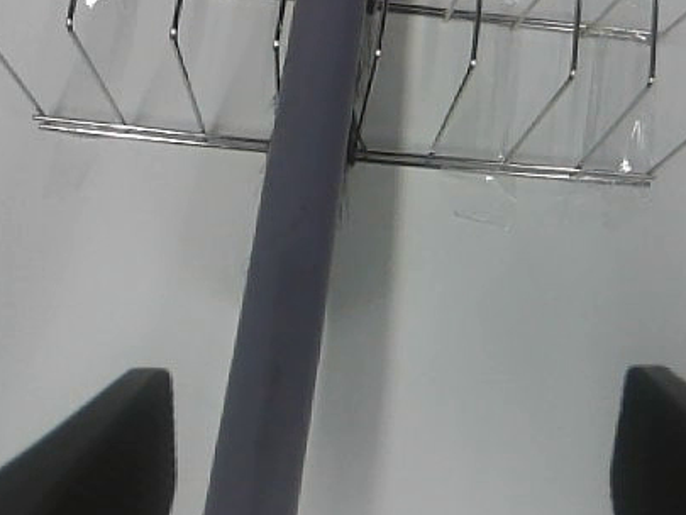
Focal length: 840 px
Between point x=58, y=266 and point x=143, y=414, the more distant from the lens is point x=58, y=266.
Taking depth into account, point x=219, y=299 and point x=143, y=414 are 0.29 meters apart.
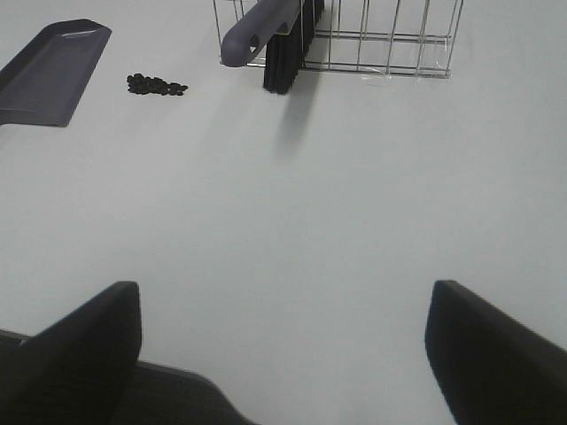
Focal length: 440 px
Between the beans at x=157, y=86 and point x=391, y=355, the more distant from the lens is the beans at x=157, y=86.
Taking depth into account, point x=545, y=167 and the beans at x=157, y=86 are 0.46 meters apart.
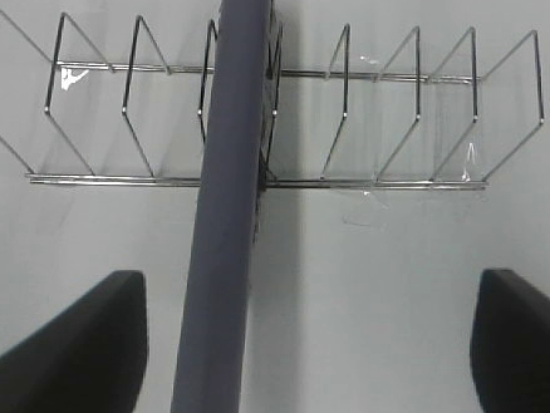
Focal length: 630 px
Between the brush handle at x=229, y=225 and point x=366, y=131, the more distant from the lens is point x=366, y=131.
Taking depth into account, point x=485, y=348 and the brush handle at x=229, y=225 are 0.18 meters apart.
